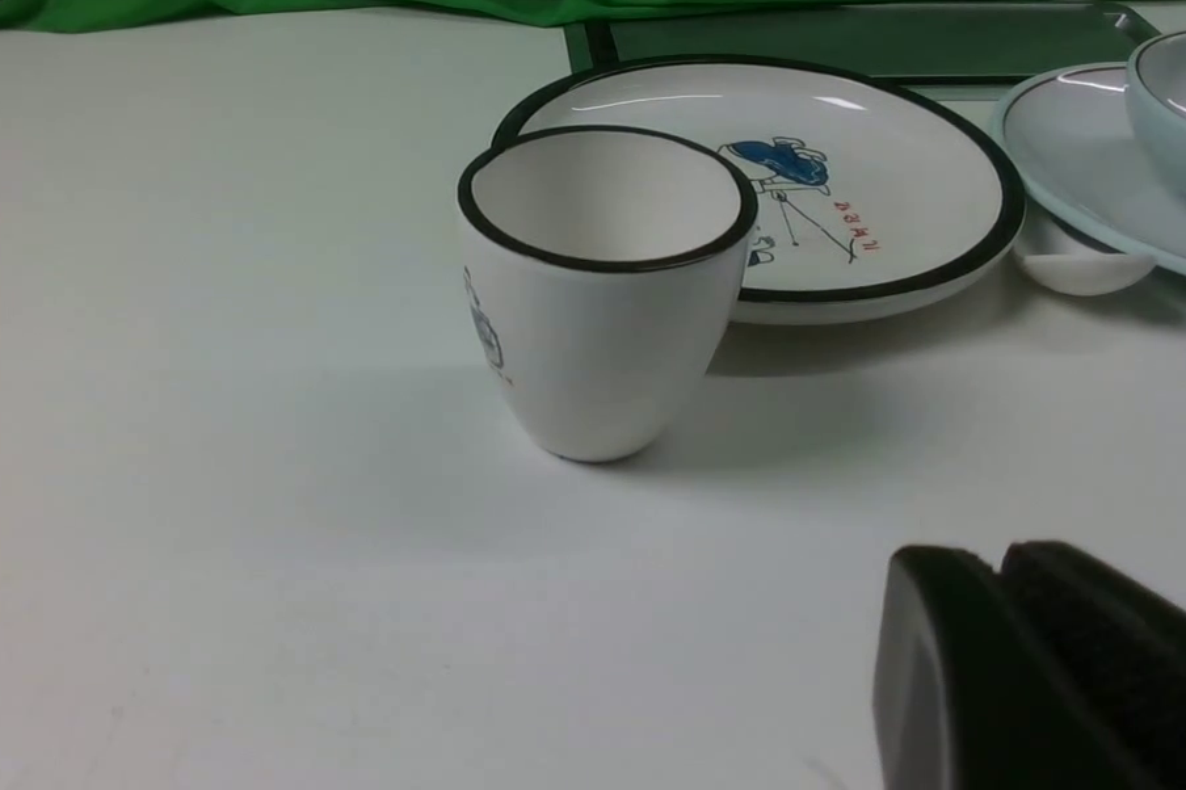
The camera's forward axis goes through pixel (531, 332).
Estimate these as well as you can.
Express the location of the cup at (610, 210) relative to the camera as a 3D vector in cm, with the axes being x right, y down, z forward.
[2.4, -3.5, 34.0]
